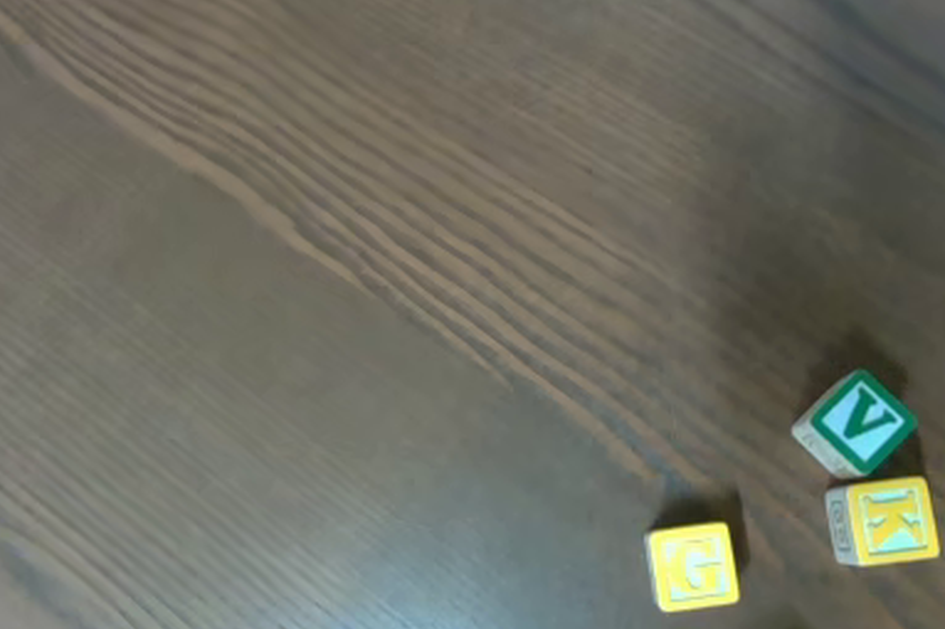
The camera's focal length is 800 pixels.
Prompt: If you ran np.flipud on the photo, which side would the yellow cube @ (692, 548) appear on, left or right?
Response: Right.

Prompt: Looking at this photo's reflection in a mirror, which side of the picture is the yellow block @ (894, 536) on, left or right?
Response: Left.

Prompt: Is the left half of the image free of the yellow block @ (894, 536)?
Response: Yes.

